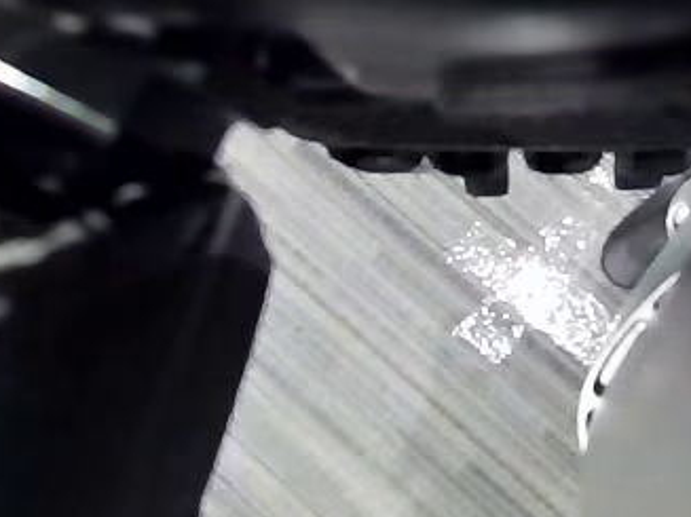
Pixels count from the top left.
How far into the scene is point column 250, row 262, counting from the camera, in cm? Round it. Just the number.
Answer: 7
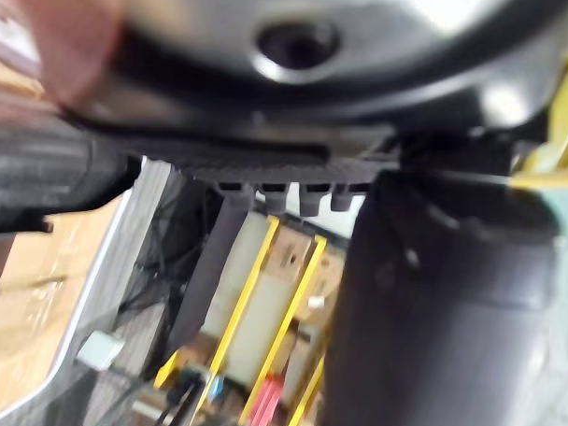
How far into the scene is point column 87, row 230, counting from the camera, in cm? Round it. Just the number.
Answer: 46
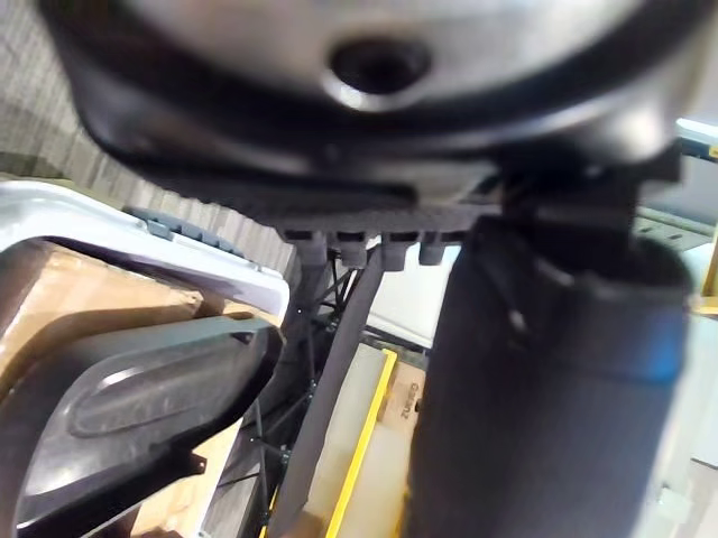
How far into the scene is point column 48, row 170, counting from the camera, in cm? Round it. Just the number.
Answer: 63
